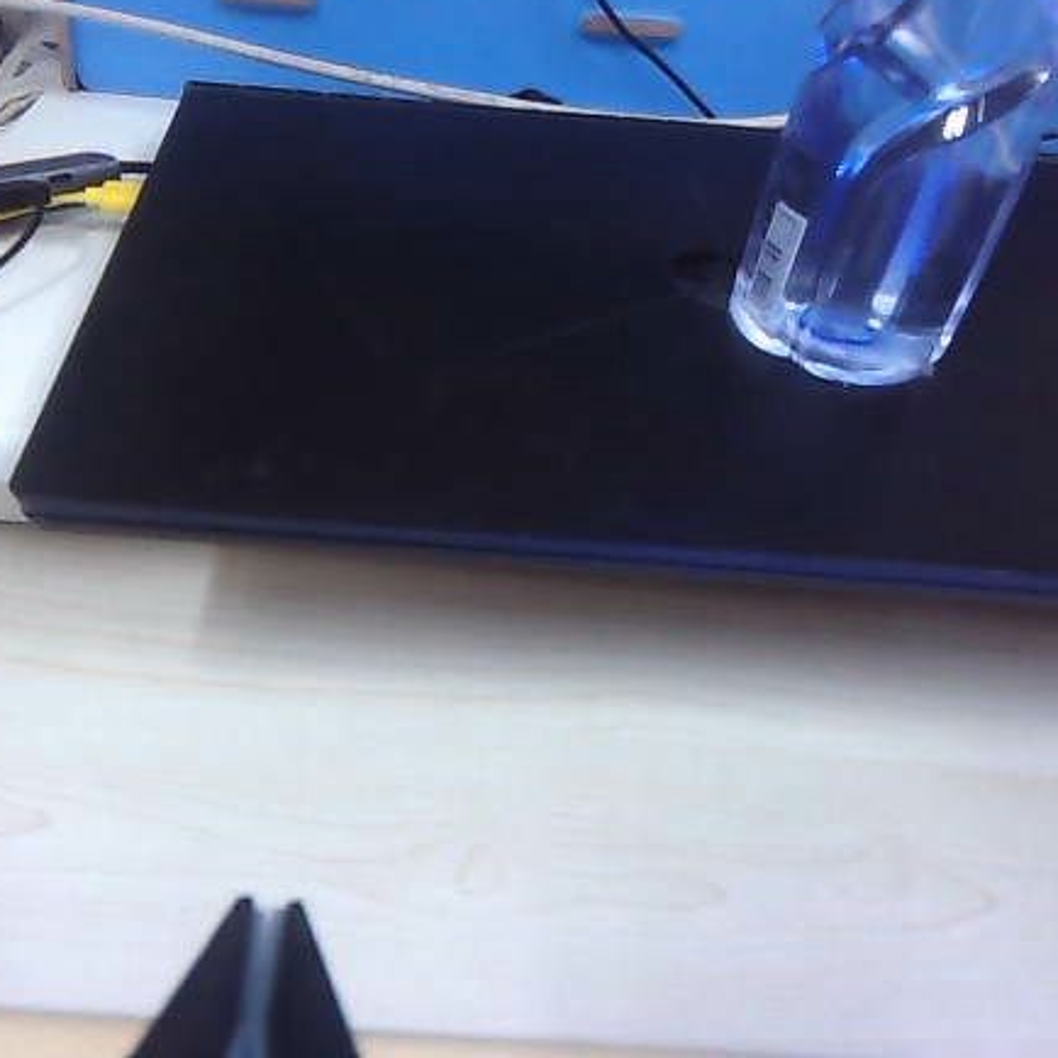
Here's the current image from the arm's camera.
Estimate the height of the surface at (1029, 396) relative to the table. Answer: 3.5 inches
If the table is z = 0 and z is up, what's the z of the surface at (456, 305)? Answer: 3.6 inches
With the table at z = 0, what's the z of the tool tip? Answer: 6.0 inches
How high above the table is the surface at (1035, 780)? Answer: 0.0 inches
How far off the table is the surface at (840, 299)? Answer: 4.5 inches
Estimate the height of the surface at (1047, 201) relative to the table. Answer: 3.7 inches
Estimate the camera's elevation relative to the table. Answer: 9.5 inches
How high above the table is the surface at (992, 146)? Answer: 6.1 inches
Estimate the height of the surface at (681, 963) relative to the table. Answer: 0.0 inches
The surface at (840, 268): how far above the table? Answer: 4.8 inches
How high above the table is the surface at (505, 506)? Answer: 3.5 inches
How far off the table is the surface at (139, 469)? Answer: 3.5 inches
